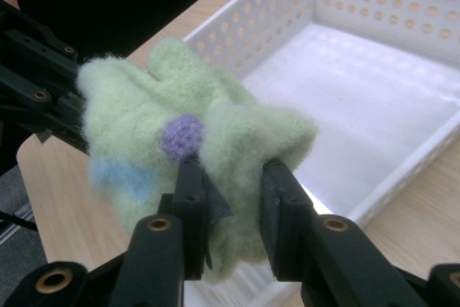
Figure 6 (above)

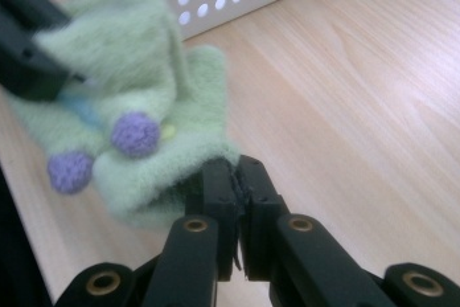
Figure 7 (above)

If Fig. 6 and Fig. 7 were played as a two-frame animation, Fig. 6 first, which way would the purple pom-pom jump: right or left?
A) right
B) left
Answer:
B
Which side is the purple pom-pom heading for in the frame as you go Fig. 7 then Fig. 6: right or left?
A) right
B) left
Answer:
A
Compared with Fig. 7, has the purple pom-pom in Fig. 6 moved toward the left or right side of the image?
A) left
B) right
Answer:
B
